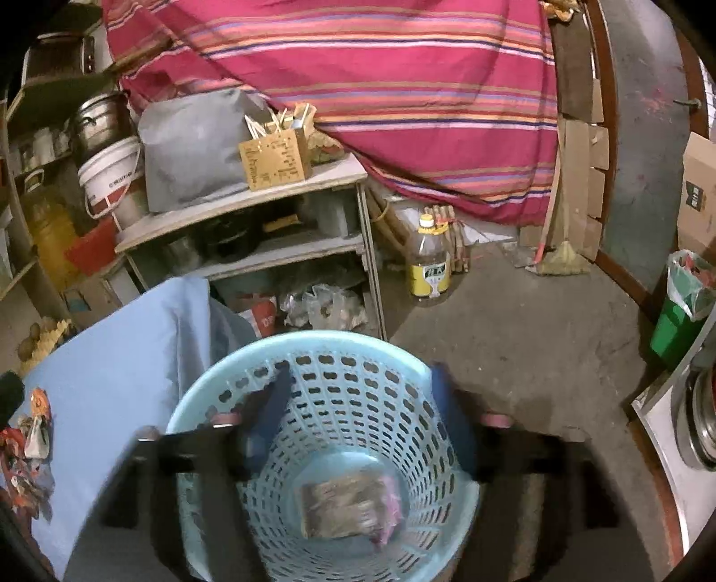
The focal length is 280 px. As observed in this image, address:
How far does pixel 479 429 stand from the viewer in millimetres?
70

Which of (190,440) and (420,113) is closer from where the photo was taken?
(190,440)

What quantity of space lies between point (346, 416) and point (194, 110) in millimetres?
802

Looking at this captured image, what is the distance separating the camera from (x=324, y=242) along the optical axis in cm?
76.8

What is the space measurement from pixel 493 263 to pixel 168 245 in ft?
4.43

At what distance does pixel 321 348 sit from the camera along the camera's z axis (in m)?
0.26

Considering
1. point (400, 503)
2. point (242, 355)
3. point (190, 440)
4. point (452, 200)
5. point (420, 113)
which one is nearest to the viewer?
point (190, 440)

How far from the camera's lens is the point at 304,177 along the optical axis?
606mm

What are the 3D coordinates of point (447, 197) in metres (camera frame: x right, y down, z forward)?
(0.364, -0.398, 1.047)

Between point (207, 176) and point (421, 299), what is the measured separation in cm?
83.9

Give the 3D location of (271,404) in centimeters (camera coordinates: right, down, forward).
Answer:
(-3.3, 4.2, 9.4)

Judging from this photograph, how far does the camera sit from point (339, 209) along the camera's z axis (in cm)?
69.8

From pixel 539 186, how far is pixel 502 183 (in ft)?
0.81

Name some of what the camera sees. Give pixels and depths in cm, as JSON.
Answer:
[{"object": "basket", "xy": [202, 403], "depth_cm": 21.7}, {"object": "wrapper", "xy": [345, 506], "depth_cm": 29.4}]

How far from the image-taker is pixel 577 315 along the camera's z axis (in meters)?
0.85

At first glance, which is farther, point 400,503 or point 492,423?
point 400,503

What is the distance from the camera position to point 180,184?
2.129 ft

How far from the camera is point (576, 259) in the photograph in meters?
1.03
